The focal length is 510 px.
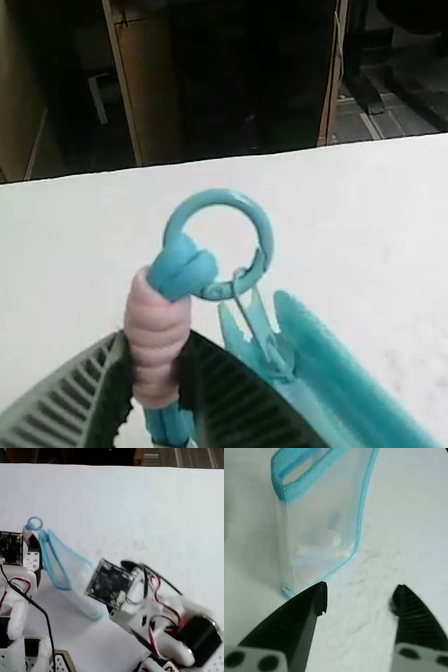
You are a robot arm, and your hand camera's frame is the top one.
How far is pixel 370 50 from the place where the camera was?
2.419 metres

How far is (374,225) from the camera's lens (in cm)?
44.6

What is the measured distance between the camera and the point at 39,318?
1.272 feet

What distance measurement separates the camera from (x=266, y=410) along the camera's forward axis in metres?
0.100

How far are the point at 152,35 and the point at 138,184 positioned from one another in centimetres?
96.0

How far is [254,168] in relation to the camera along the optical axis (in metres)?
0.518

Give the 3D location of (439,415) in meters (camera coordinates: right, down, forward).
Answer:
(0.127, 0.113, 0.318)

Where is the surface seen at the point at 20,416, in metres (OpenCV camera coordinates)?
(-0.038, 0.036, 0.093)

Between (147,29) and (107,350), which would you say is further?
(147,29)

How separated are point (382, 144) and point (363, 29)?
200.1 cm

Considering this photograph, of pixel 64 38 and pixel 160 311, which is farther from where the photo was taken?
pixel 64 38

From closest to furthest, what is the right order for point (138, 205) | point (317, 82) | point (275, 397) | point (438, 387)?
point (275, 397) < point (438, 387) < point (138, 205) < point (317, 82)

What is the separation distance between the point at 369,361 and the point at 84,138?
1899 millimetres

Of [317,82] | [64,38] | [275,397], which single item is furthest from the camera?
[64,38]

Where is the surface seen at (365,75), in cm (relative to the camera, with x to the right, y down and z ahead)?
(58.8, -62.6, 227.2)

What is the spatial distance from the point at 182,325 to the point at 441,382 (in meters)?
0.265

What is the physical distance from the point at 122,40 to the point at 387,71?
4.348 ft

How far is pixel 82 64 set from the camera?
2028 mm

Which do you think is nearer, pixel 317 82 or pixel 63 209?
pixel 63 209

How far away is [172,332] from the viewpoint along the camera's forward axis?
0.124 m

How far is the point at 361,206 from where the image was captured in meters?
0.465

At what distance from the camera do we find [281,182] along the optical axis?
0.499 meters

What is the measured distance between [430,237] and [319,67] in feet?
2.840
